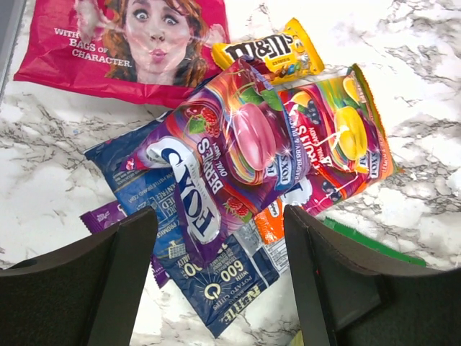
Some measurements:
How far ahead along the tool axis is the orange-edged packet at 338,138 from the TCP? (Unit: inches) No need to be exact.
5
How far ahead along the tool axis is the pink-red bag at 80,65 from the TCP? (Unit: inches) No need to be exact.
5
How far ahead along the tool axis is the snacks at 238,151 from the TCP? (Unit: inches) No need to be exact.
3
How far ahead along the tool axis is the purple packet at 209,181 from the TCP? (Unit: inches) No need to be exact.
2
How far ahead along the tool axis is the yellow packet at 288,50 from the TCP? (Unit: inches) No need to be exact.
8
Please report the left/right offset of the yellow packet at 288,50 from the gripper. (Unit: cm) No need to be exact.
right 6
